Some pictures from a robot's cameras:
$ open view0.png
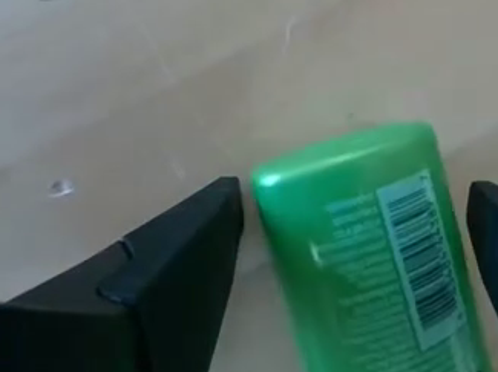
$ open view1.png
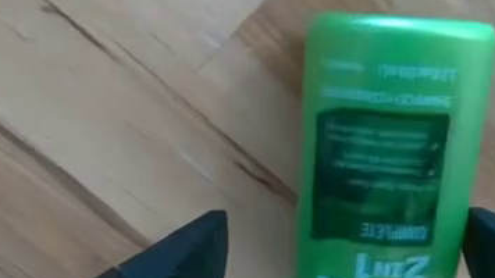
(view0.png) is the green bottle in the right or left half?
right
